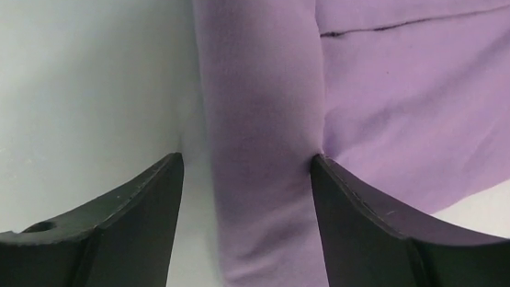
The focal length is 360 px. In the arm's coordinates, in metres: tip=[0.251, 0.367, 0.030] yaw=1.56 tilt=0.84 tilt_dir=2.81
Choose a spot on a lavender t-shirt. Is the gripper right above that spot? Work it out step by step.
Lavender t-shirt: pixel (391, 36)
Where the gripper would land: (241, 159)
Gap right in the image ≈ 0.080 m
Gap up in the image ≈ 0.056 m
Image right, in the arm's axes = (cos(yaw), sin(yaw)) = (cos(1.56), sin(1.56)) = (0.011, 1.000)
Image up, in the arm's axes = (-sin(yaw), cos(yaw)) = (-1.000, 0.011)
Move = gap right × image right + gap up × image up = 0.080 × (0.011, 1.000) + 0.056 × (-1.000, 0.011) = (-0.055, 0.081) m
New position = tip + move = (0.251, 0.367) + (-0.055, 0.081) = (0.196, 0.448) m
Length of the move = √((-0.055)² + 0.081²) = 0.098 m
Lined up (within 0.02 m)? 0.098 ≥ 0.02, so no
